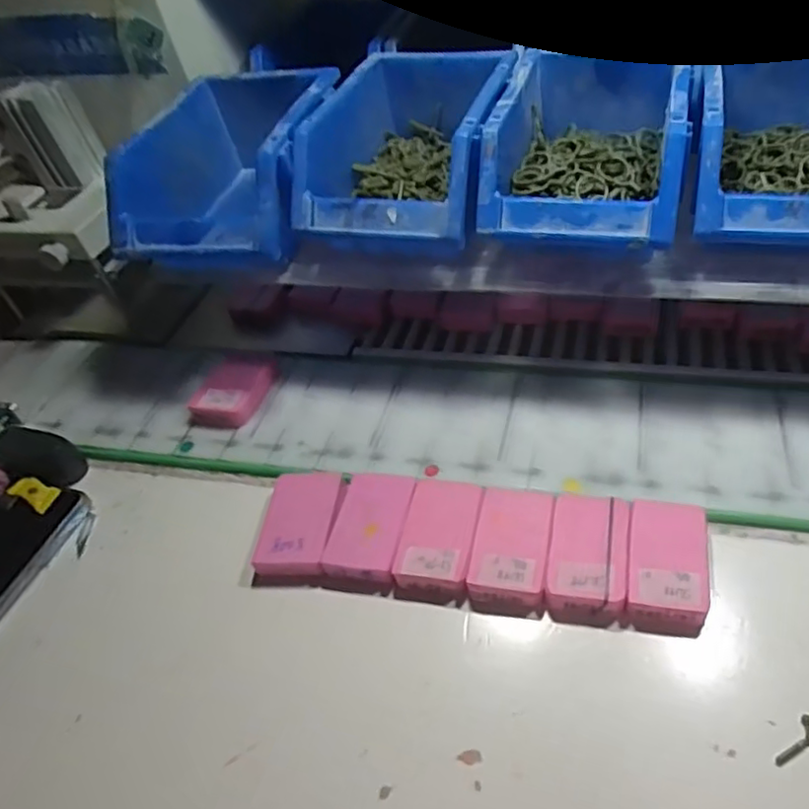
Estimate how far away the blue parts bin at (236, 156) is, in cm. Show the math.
Edges: (115, 255), (338, 71)
Real size ≈ 21.4 cm
Size in pixels = √((338 - 115)² + (255 - 71)²) = 289 px
Focal length ≈ 630 px
Distance = focal length × real size / size in pixels = 630 × 21.4 / 289 = 46.7 cm
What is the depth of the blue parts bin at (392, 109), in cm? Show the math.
Edges: (293, 228), (516, 52)
Real size ≈ 20.5 cm
Size in pixels = √((516 - 293)² + (228 - 52)²) = 284 px
Distance = focal length × real size / size in pixels = 630 × 20.5 / 284 = 45.5 cm
